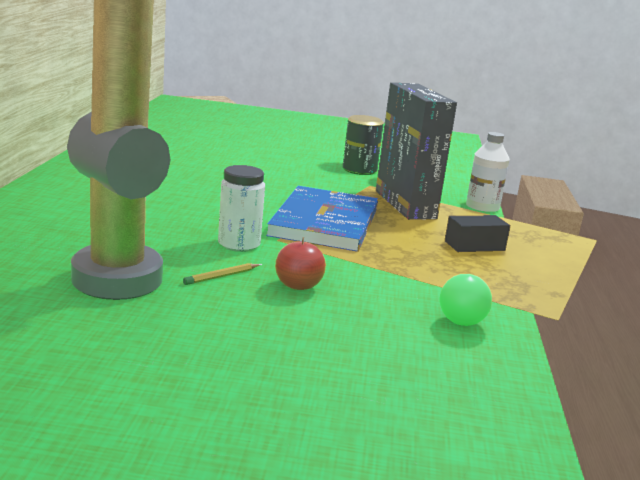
Checking the box @ (477,233) against pixel (473,73), the farther from the camera turns out to be pixel (473,73).
Checking the can @ (362,144) against the book @ (324,218), the farther from the camera turns out to be the can.
Checking the bottle @ (488,175) against pixel (82,238), the farther from the camera turns out to be the bottle @ (488,175).
Checking pixel (99,11) against pixel (496,194), the farther from the camera turns out to be pixel (496,194).
Checking pixel (244,181) against pixel (635,477), the farther from the camera turns out to be pixel (635,477).
